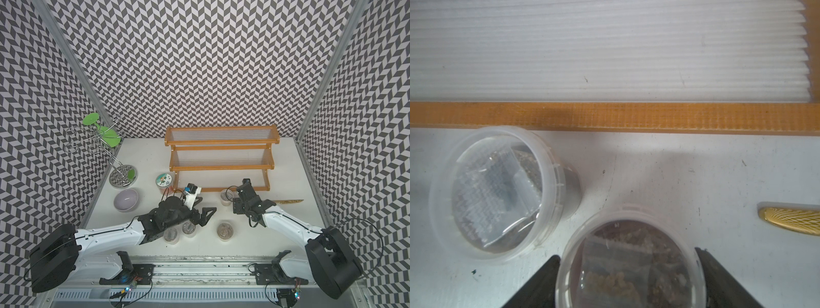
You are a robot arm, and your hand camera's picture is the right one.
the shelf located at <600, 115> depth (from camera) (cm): 14
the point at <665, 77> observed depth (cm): 15
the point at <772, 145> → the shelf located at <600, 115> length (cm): 14
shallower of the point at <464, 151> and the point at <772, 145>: point at <464, 151>
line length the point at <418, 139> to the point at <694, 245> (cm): 27
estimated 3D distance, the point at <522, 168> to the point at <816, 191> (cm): 21
